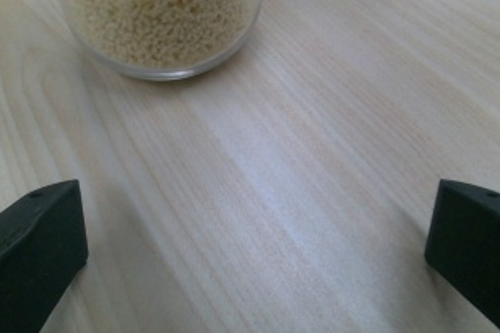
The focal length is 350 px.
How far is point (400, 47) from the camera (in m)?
0.18
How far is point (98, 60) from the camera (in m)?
0.16
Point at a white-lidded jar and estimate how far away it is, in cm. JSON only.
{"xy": [163, 25], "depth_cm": 13.7}
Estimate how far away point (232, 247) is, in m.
0.13
